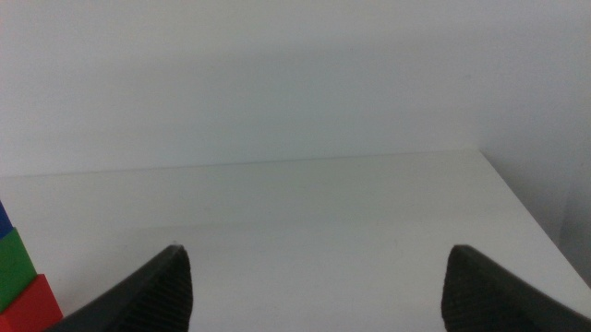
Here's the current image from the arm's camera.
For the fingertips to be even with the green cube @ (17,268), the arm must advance 19 cm.
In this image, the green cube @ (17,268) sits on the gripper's left.
